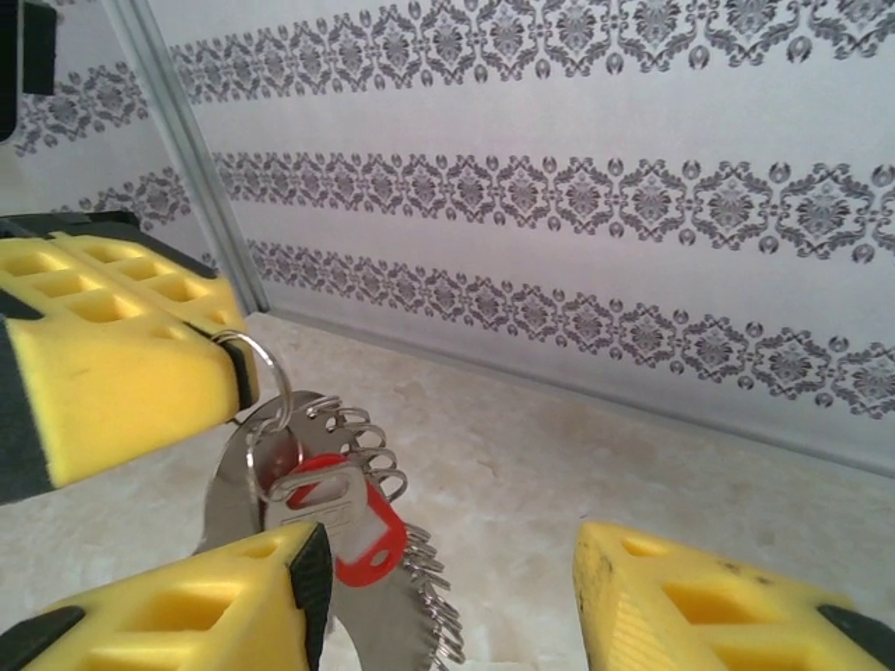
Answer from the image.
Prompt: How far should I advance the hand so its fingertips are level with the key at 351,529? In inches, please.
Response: 1.3in

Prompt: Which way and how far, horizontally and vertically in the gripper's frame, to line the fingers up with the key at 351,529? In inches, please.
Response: Left: 1.0in, down: 1.1in

